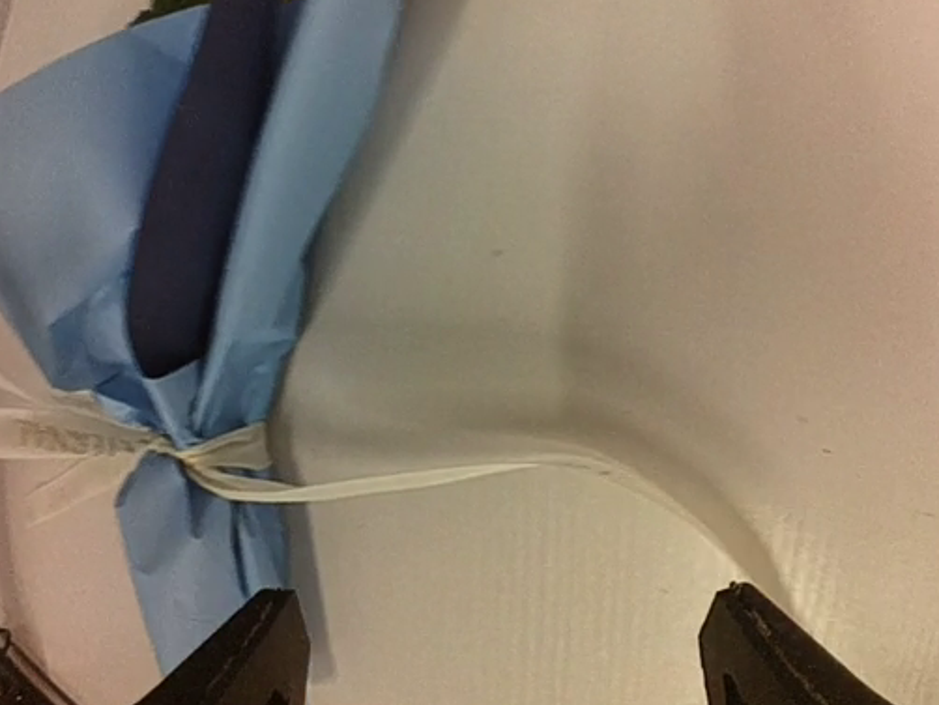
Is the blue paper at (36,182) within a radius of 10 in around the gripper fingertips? yes
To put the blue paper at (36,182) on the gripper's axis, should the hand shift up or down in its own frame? up
